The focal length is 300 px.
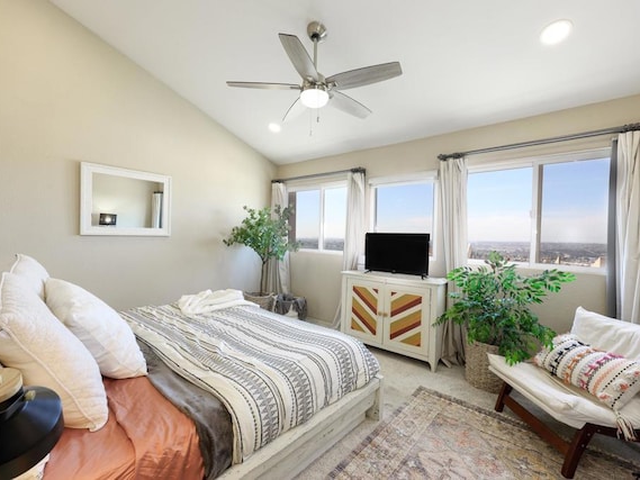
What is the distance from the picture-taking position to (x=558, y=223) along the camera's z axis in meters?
2.83

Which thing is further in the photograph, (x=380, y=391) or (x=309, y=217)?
(x=309, y=217)

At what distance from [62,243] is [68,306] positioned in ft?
6.98

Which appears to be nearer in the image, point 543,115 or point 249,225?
point 543,115

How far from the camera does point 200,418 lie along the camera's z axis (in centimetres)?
118

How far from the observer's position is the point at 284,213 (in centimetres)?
432

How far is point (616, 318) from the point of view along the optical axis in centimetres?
242

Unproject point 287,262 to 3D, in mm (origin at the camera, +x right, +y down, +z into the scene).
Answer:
(-511, 349, 4685)

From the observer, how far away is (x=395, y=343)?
3.24 meters

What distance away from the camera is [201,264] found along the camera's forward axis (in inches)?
156

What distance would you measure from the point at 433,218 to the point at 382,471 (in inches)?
103

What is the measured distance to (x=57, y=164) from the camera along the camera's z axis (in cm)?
282

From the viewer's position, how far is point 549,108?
272cm

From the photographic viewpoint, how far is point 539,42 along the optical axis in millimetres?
2123

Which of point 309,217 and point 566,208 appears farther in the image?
point 309,217

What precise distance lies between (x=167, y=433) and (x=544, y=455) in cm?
213

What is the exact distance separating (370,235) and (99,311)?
283cm

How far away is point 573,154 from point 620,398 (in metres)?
2.02

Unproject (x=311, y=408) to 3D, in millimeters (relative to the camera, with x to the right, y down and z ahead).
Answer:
(-48, 876, 1570)

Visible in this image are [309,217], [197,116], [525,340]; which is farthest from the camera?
[309,217]

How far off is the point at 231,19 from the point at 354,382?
2.95m

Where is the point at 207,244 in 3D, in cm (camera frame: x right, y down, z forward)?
(-151, 6, 404)

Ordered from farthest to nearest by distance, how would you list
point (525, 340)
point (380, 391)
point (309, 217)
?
point (309, 217) > point (525, 340) > point (380, 391)
